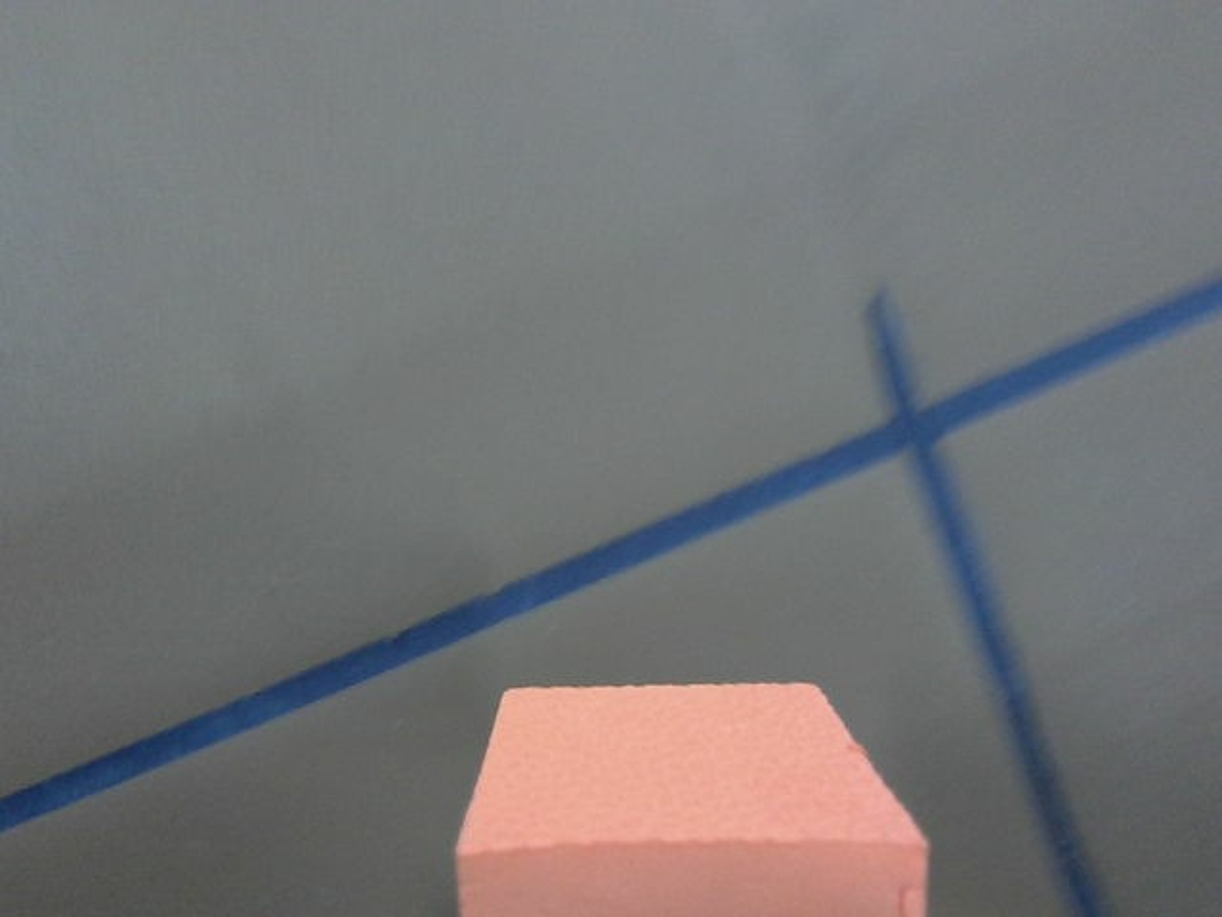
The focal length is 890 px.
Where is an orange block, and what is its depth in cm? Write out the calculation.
Pixel: (669, 801)
Endpoints: (472, 800), (894, 800)
Apparent size = 894 - 472 = 422 px
True size ≈ 4.9 cm
Depth = focal length · true size / apparent size = 890 · 4.9 / 422 = 10.3 cm
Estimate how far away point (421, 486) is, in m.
0.266
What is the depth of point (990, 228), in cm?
26.3
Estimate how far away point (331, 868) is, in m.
0.270
